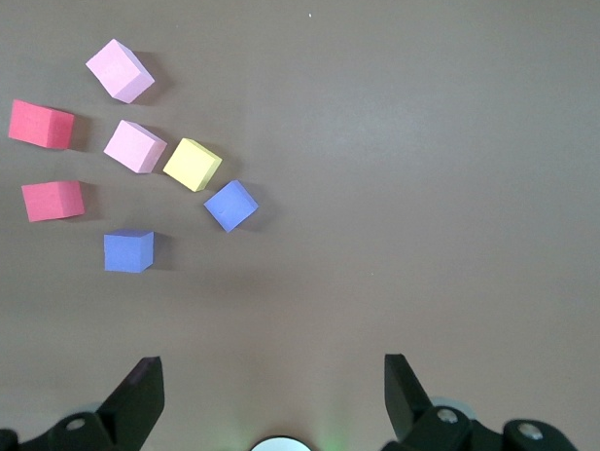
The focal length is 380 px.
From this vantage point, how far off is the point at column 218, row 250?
about 26.6 inches
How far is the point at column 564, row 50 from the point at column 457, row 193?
about 11.4 inches
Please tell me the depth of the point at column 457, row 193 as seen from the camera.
about 26.0 inches
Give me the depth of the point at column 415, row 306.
about 27.3 inches
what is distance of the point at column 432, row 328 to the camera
about 27.5 inches
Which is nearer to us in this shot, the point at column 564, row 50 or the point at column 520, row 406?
the point at column 564, row 50
